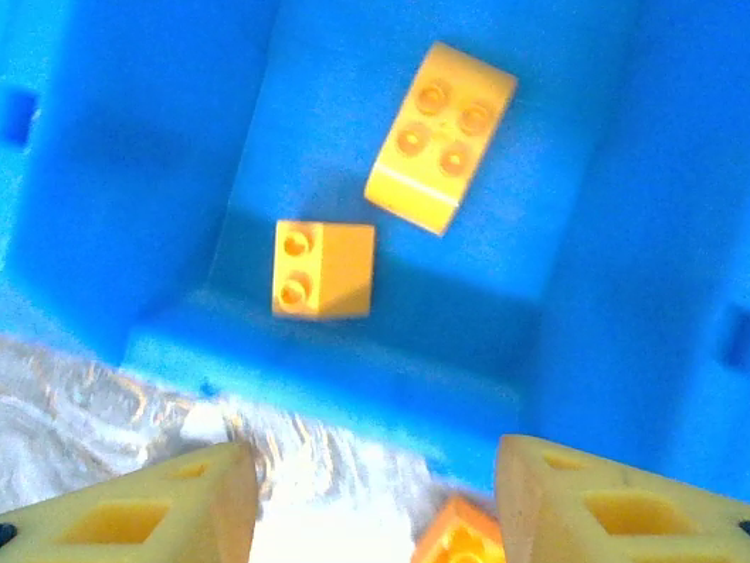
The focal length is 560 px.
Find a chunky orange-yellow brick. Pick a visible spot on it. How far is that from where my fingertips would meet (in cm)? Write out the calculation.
Where the fingertips would meet: pixel (376, 465), depth ≈ 9.3 cm
Chunky orange-yellow brick: pixel (458, 98), depth ≈ 18.6 cm
Ahead = object depth - fingertip depth = 18.6 - 9.3 = 9.3 cm
Right of the fingertips ≈ 2.9 cm
Down from the fingertips ≈ -8.8 cm
Total distance = sqrt(ahead^2 + right^2 + down^2) = sqrt(9.3^2 + 2.9^2 + (-8.8)^2) = 13.1 cm
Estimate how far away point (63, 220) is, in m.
0.121
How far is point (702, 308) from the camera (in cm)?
10.4
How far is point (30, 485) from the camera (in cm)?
23.3
